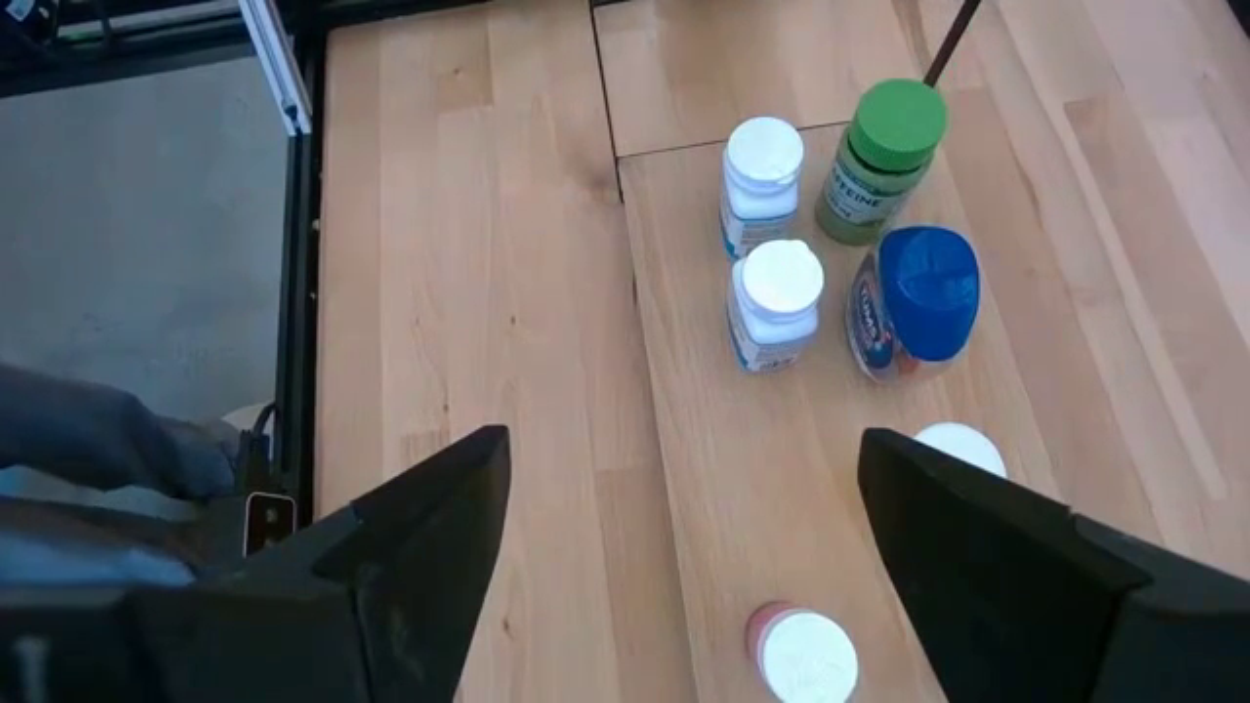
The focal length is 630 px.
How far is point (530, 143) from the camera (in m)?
0.50
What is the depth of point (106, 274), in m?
1.48
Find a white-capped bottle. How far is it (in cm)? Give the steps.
Position in the image: (762, 157)
Opposite edges: (724, 187), (798, 190)
Apparent span = sqrt((798 - 724)**2 + (190 - 187)**2) = 74 px
True span ~ 3.9 cm
Distance = focal length * true span / apparent span = 630 * 3.9 / 74 = 33.2 cm
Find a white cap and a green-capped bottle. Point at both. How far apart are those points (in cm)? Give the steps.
White cap: at (969, 442), depth ~ 29.2 cm
Green-capped bottle: at (895, 129), depth ~ 31.4 cm
Difference across the image ~ 15.5 cm
Depth difference = 31.4 - 29.2 = 2.2 cm
Straight-line distance = sqrt(difference across the image**2 + depth difference**2) = sqrt(15.5**2 + 2.2**2) = 15.7 cm
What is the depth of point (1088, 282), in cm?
42.4
